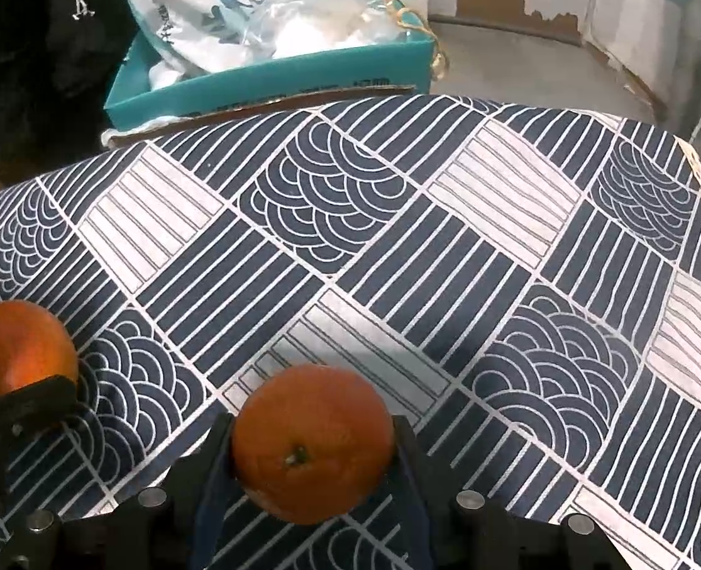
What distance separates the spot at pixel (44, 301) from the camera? 18 cm or so.
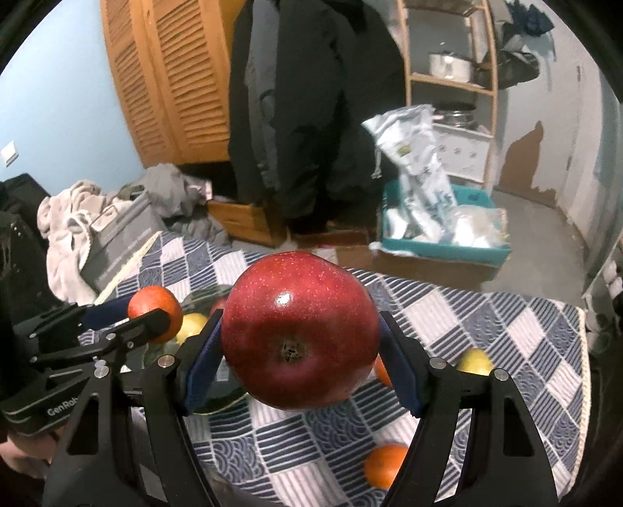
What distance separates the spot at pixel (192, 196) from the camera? 90 cm or so.
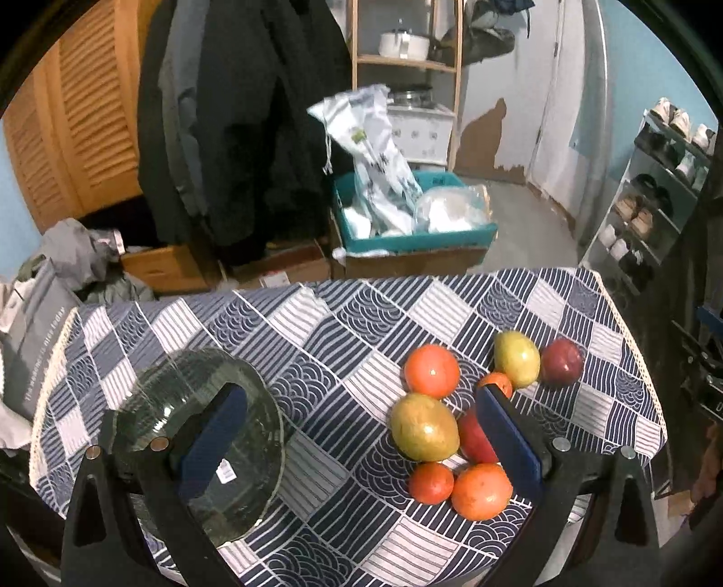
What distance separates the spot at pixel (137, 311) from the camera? 36 cm or so.
